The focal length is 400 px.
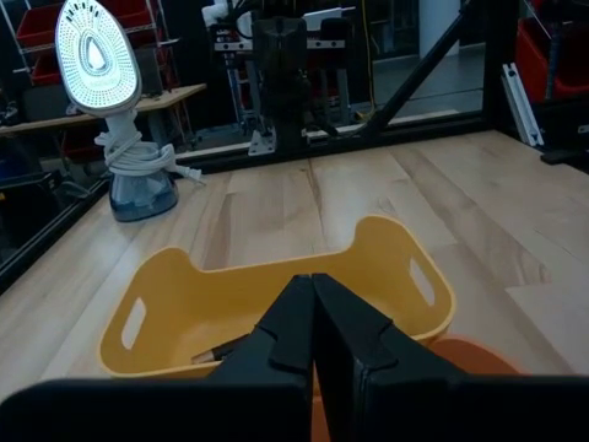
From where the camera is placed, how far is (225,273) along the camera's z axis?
32.0 centimetres

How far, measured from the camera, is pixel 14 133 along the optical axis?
2638 millimetres

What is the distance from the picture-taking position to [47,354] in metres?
0.340

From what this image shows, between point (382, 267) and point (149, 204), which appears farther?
point (149, 204)

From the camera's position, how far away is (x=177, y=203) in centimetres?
63.1

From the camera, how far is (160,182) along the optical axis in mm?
614

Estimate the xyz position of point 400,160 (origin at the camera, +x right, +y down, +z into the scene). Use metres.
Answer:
(0.171, -0.099, 0.658)

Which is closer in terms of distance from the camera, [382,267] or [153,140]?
[382,267]

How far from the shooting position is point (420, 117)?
80.2cm

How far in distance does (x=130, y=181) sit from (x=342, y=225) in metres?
0.336

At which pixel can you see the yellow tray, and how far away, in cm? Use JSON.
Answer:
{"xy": [390, 264], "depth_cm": 30.7}

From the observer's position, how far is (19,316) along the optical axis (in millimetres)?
401

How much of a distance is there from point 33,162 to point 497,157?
10.712 feet

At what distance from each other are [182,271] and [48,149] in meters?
3.785

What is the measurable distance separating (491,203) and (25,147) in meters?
3.374

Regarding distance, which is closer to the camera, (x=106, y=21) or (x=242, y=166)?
(x=106, y=21)

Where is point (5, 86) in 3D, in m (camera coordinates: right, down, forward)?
(-2.539, -1.182, 3.314)

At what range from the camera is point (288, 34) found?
18.88 inches
